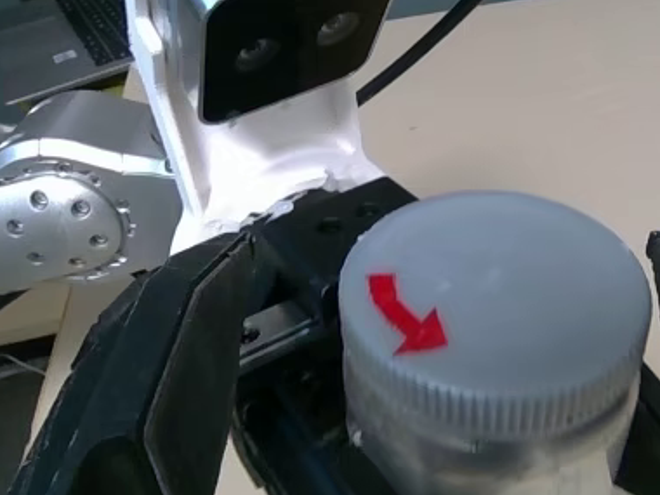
Query: Now find how far pixel [325, 160] is from pixel [511, 422].
1: 4.3 inches 2: 29.8 inches 3: 8.2 inches 4: 15.7 inches
Result: 1
Query: I'd like to know which is nearer the camera: pixel [511, 422] or pixel [315, 334].
1: pixel [511, 422] 2: pixel [315, 334]
Result: 1
Query: Tell me how far into the scene pixel [325, 160] sits, measured from the camera.
1: 3.5 inches 2: 7.6 inches
Result: 2
Query: How much distance lies between pixel [315, 334] and pixel [589, 448], point to point?
1: 1.3 inches 2: 2.5 inches
Result: 2
Query: Of pixel [19, 268] and pixel [631, 94], which has the smaller depth?
1: pixel [631, 94] 2: pixel [19, 268]
Result: 2
Query: I'd like the distance from the camera to pixel [117, 85].
1: 23.5 inches 2: 48.5 inches
Result: 1
Query: How far is pixel [19, 268] away from pixel [631, 94]?
1: 37.1 inches 2: 25.1 inches 3: 17.0 inches 4: 11.5 inches
Result: 3
Query: How far into the scene is pixel [589, 448], counting from the camera?
1: 4.3 inches 2: 8.3 inches
Result: 1
